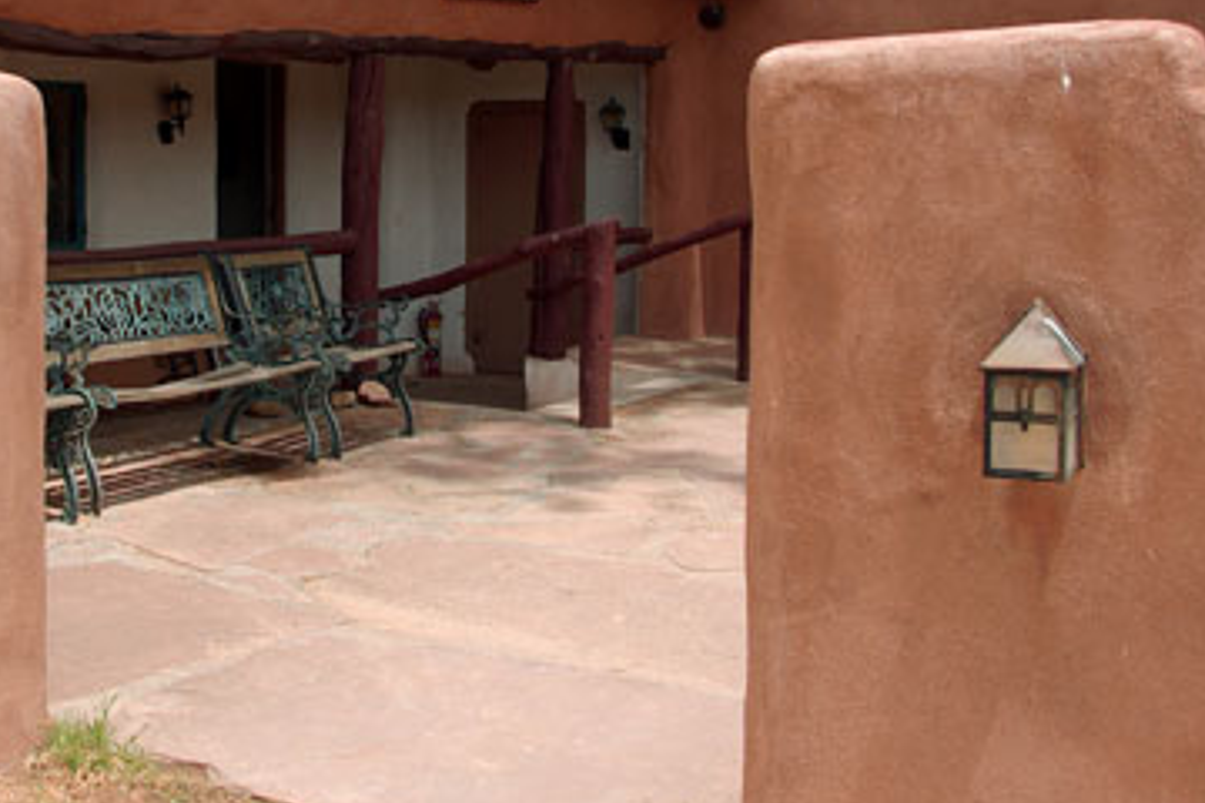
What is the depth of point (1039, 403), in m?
2.416
